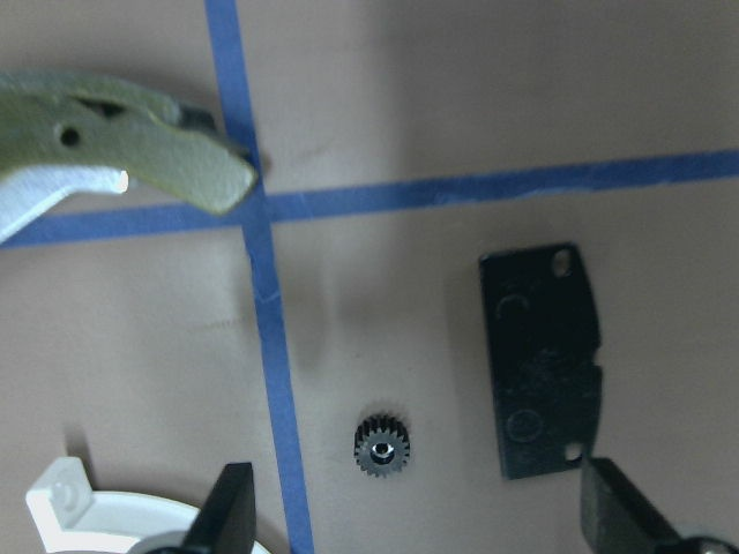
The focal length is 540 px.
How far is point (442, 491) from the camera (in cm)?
21.9
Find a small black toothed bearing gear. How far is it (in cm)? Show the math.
Position in the image: (381, 438)
Opposite edges: (382, 414), (382, 476)
Size in pixels = 476 - 414 = 62 px
True size ~ 2.4 cm
Depth = focal length * true size / size in pixels = 540 * 2.4 / 62 = 20.9 cm
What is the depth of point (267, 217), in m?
0.19
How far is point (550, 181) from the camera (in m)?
0.19
